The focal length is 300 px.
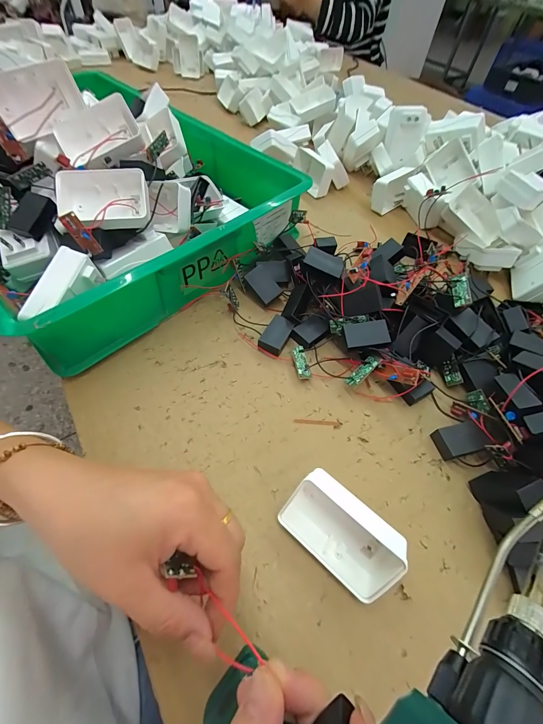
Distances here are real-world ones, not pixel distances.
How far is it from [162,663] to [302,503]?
0.144 m

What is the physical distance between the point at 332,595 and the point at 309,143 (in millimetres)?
783

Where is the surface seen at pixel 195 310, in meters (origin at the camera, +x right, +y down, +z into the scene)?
(-0.100, -0.068, 0.390)

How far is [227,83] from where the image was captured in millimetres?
831

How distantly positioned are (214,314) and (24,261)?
0.214 metres

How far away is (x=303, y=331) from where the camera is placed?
1.174ft

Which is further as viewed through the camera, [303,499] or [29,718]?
[303,499]

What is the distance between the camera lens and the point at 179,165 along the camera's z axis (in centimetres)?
43.5

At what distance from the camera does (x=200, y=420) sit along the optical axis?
30.6 cm

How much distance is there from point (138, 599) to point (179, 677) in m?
0.118

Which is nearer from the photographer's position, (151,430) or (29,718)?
(29,718)

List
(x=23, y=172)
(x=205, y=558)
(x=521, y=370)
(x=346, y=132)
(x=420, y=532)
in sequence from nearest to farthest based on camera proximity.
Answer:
(x=205, y=558) → (x=420, y=532) → (x=521, y=370) → (x=23, y=172) → (x=346, y=132)

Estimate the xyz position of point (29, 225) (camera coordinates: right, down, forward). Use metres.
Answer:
(-0.267, -0.151, 0.326)

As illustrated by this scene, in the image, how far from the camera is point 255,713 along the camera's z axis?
12.2 cm

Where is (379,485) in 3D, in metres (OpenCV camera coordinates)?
(0.102, 0.117, 0.280)

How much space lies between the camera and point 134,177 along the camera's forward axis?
0.327 meters

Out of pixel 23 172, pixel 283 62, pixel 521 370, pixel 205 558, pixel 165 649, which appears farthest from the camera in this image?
pixel 283 62

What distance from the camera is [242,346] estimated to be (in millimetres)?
362

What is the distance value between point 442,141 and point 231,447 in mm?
633

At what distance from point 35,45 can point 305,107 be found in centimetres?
91.1

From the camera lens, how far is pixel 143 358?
34.4cm

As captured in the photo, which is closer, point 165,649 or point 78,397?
point 165,649

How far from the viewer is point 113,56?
95.8 centimetres
